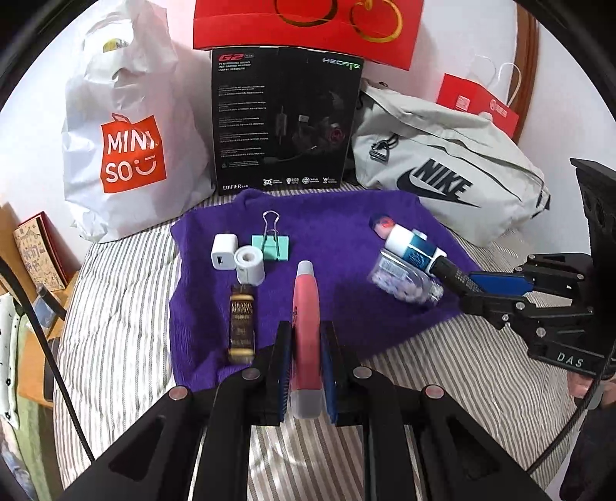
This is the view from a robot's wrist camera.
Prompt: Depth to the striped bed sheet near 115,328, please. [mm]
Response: 189 millimeters

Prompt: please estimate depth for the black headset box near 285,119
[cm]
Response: 28.5 centimeters

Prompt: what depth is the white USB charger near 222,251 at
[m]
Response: 0.232 meters

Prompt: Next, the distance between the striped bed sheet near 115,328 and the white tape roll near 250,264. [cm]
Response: 17.1 centimeters

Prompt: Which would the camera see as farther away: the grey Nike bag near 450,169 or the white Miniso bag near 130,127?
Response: the grey Nike bag

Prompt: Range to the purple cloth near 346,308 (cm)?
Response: 23.2 centimeters

